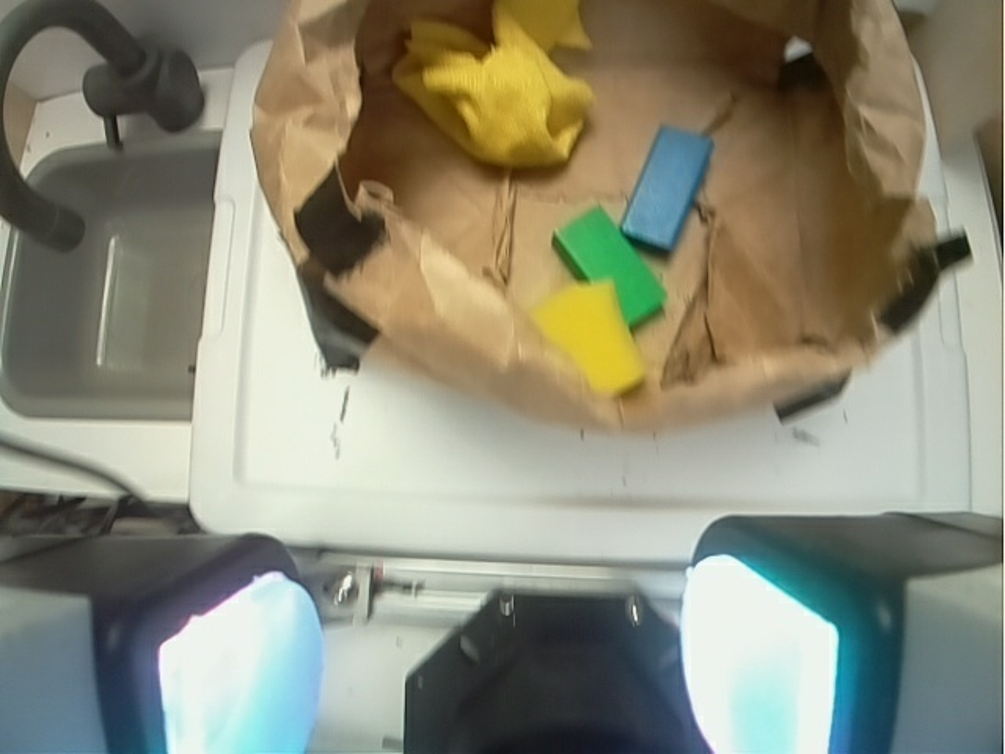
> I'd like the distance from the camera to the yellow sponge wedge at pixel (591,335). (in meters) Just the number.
0.242
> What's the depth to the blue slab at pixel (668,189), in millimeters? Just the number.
262
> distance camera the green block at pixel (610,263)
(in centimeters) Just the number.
26.3
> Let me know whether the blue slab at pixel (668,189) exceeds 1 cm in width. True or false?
True.
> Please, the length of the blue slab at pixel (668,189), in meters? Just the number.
0.065
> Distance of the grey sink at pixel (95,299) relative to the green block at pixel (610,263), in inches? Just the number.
12.2
